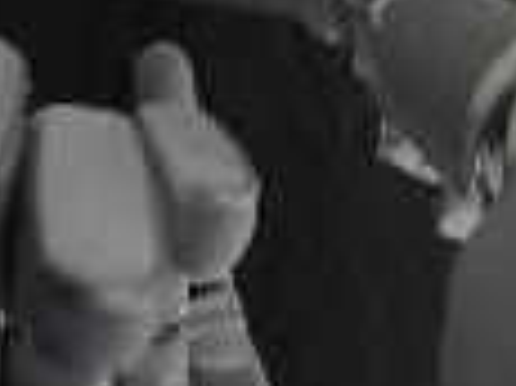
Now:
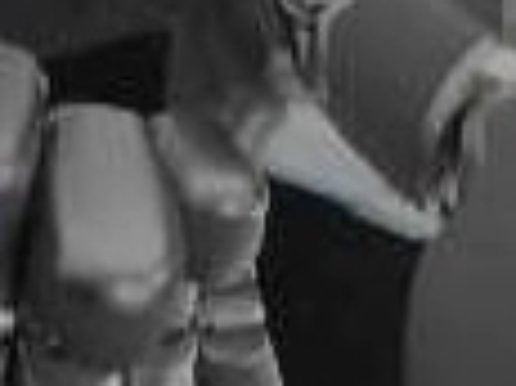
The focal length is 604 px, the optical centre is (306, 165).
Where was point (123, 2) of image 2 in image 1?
out of view
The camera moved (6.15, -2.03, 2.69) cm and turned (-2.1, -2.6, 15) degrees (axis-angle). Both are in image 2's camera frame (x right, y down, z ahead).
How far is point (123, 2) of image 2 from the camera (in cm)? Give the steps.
Same point in image 1: out of view, so can't triangulate
Depth by eye ≈ 39.5 cm
